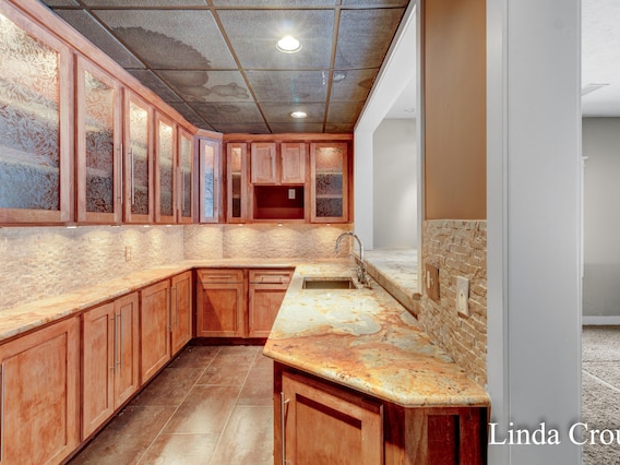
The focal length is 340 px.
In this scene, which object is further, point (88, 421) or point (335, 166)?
point (335, 166)

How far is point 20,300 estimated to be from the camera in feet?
6.60

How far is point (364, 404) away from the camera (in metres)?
1.04

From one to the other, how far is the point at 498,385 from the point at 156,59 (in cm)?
264

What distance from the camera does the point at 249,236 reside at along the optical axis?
4646 millimetres

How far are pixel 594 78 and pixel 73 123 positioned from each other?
4.55m

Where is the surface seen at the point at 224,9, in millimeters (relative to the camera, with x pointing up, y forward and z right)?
(1185, 1808, -455)

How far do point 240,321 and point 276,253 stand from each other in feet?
3.51

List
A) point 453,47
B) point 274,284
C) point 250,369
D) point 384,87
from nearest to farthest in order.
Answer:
point 453,47, point 384,87, point 250,369, point 274,284

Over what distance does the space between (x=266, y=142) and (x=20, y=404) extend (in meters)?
3.45

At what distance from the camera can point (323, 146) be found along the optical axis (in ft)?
14.2

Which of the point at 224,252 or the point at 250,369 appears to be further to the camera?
the point at 224,252

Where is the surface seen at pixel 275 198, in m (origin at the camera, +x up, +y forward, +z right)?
(0.47, 4.64, -0.47)

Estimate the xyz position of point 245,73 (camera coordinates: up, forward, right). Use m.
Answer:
(1.20, 2.57, -0.49)

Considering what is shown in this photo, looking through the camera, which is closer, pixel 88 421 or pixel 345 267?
pixel 88 421

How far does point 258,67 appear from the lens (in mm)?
2463

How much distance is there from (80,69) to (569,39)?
2.40 meters

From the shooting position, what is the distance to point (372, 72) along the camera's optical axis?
2568 millimetres

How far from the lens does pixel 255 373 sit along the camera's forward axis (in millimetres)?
3215

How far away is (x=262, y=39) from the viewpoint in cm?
210

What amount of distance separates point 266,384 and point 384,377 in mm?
2229

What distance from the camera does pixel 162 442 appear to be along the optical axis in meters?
2.17

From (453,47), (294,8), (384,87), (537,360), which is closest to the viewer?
(537,360)
